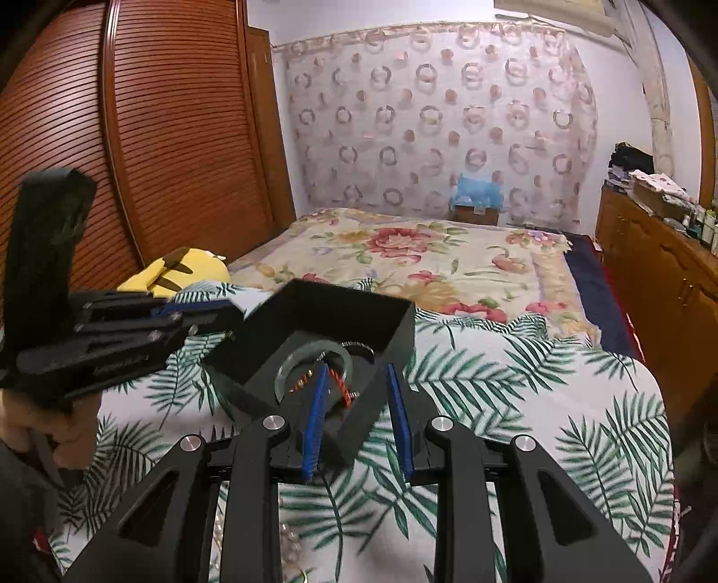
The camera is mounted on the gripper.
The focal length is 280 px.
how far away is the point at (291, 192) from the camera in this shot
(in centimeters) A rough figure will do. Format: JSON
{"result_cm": 226}

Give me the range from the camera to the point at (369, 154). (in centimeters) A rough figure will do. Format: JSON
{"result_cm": 188}

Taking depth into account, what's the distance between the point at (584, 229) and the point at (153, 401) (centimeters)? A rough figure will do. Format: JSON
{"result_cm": 238}

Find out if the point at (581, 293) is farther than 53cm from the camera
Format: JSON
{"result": true}

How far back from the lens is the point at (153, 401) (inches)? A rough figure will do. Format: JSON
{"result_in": 9}

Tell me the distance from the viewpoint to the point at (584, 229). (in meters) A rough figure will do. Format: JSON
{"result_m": 1.49}

